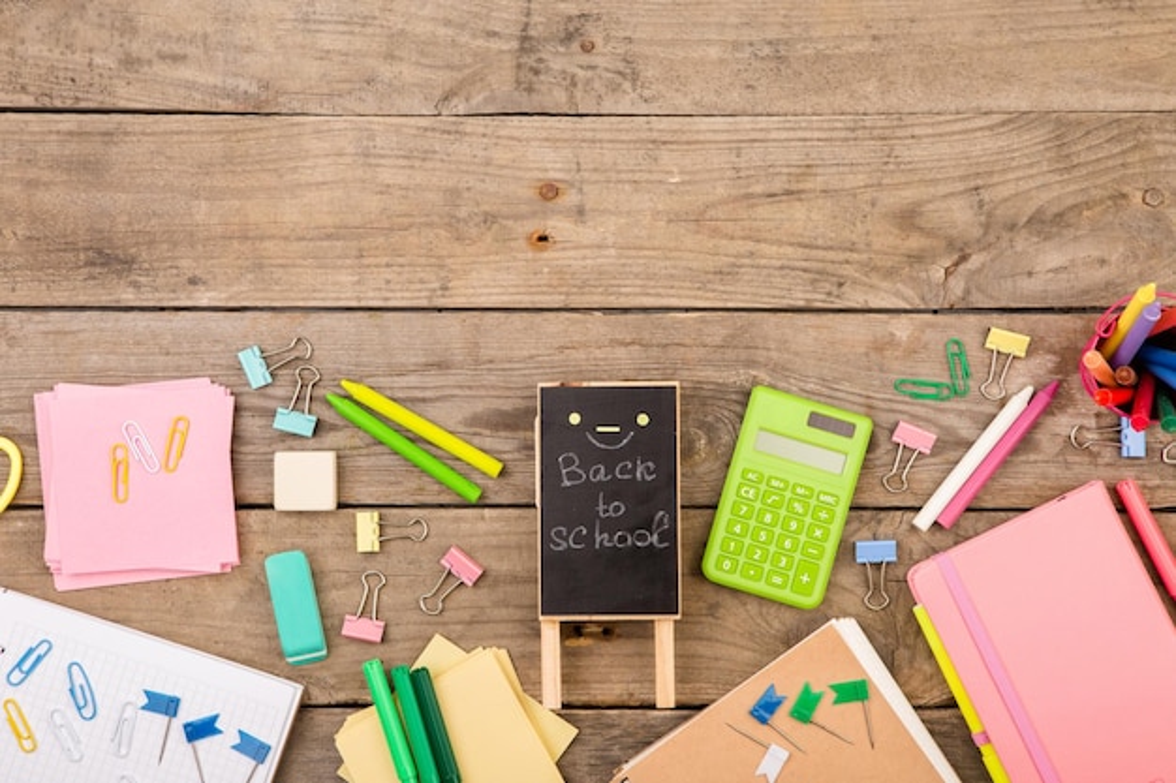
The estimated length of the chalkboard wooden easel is 14.8 cm.
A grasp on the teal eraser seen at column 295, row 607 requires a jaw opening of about 2.1 cm.
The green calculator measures 5.9 cm across.
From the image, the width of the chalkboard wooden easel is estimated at 6.2 cm.
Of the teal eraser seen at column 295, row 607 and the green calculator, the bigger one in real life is the green calculator.
